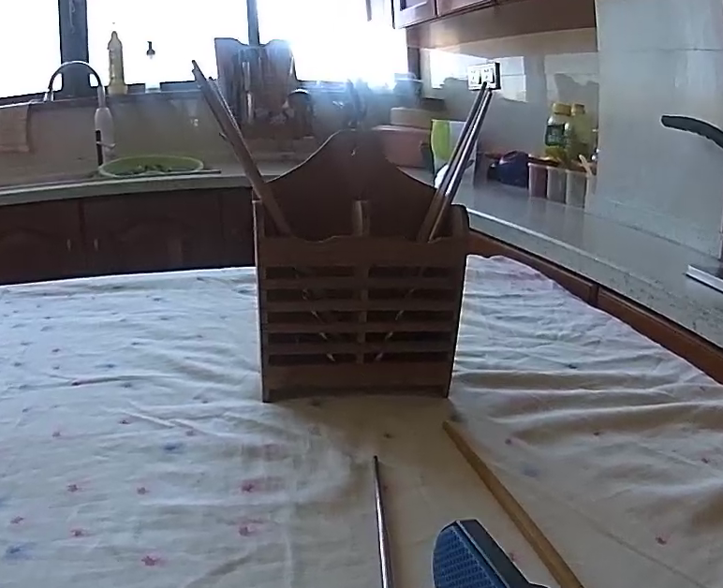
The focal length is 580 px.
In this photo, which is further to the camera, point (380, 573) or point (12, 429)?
point (12, 429)

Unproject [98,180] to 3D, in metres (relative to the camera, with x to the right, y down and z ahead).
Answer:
(-0.703, -0.329, 1.455)

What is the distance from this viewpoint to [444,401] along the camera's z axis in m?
0.42

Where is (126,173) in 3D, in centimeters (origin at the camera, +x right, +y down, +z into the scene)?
(-64.0, -35.1, 150.7)

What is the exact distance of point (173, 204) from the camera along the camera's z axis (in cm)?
139.0

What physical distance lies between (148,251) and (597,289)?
109.6 centimetres

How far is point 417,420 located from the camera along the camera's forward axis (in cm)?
38.6

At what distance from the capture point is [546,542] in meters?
0.27

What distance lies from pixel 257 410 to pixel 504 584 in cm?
31.0

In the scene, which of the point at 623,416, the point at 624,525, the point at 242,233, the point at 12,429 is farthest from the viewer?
the point at 242,233

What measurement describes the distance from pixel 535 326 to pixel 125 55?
1711 mm

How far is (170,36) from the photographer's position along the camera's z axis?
191.8cm

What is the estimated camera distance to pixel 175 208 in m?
1.39

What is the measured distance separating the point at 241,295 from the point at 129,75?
155.7cm

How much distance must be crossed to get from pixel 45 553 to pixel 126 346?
0.875ft

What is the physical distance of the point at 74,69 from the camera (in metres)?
1.75

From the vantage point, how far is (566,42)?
143.8 centimetres

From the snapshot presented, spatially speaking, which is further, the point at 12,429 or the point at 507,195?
the point at 507,195

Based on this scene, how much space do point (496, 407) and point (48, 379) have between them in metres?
0.34

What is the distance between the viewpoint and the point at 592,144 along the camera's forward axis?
4.396 ft

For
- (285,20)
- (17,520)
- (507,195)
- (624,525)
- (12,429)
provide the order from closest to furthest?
1. (17,520)
2. (624,525)
3. (12,429)
4. (507,195)
5. (285,20)

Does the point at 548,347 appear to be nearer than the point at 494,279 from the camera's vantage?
Yes

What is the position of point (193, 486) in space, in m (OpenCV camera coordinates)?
(-0.088, 0.104, 0.290)
